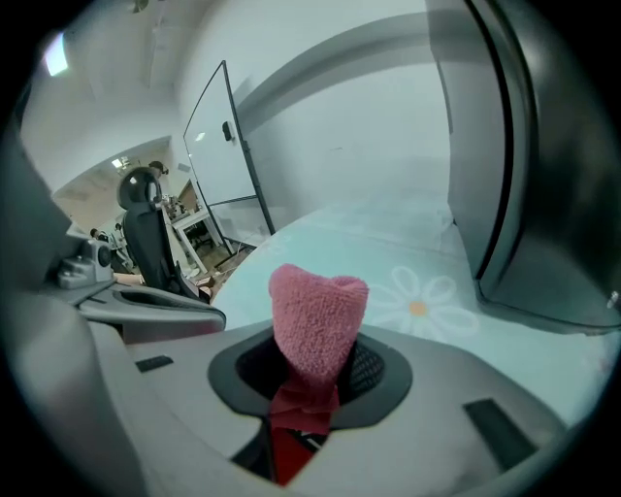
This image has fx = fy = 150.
Operator: What is the depth value of pixel 292,197? Report lengths in cm.
Robot: 106.5 cm
Operator: Which is nearer to the camera, would you say: pixel 231,119 or the cloth at 317,317?
Robot: the cloth at 317,317
Operator: Compute the depth of pixel 342,353 in camera coordinates. Report lengths in cm.
Robot: 6.2 cm
Operator: How far away from the viewer does pixel 411,219 sit? Report lengths in cm.
Robot: 33.4 cm
Operator: For this image, is the camera closer to pixel 178,285 or not, when compared with pixel 256,279? True or false?
Robot: false
Operator: Find the distance between pixel 362,228 and the camera. Report lengths in cm.
Robot: 35.7 cm
